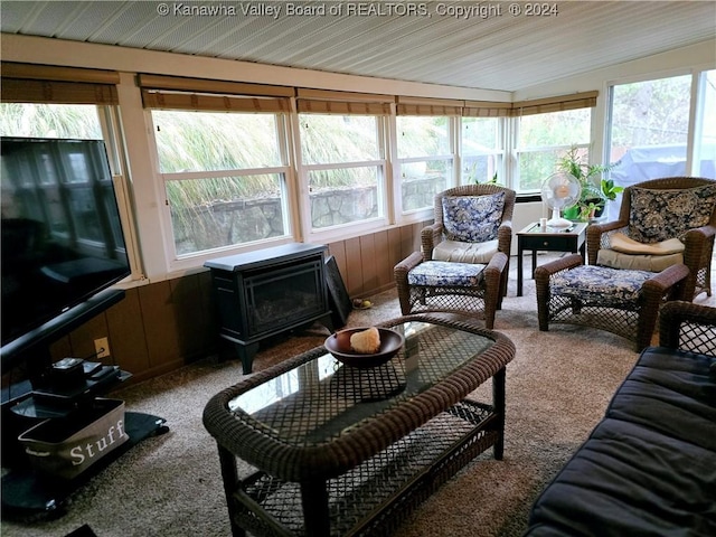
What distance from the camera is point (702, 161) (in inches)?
186

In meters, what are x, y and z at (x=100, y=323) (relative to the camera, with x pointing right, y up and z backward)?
(-1.45, -0.31, -2.65)

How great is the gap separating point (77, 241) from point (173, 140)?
1.15m

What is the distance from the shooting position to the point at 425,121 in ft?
15.9

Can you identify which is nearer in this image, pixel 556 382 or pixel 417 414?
pixel 417 414

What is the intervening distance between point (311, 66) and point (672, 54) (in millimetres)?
3678

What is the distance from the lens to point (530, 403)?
92.8 inches

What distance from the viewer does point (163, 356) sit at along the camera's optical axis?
2.96 meters

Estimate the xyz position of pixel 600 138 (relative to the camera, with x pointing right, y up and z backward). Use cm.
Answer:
(267, 144, -519)

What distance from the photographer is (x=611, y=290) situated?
2.89 m

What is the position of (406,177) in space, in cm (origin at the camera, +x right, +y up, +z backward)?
(49, 91, -471)

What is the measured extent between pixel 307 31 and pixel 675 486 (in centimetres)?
269

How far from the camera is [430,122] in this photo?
4906mm

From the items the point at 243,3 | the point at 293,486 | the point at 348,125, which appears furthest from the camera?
the point at 348,125

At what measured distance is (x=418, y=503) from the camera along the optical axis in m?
1.56

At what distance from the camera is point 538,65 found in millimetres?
4516

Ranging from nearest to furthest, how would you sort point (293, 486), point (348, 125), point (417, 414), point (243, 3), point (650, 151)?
point (417, 414) → point (293, 486) → point (243, 3) → point (348, 125) → point (650, 151)

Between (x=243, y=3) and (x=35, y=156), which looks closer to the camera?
(x=35, y=156)

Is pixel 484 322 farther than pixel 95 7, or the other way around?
pixel 484 322

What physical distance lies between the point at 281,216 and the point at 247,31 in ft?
4.60

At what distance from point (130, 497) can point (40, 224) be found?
1.14 metres

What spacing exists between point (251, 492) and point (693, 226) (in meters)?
3.52

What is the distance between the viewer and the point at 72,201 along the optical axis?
206 cm
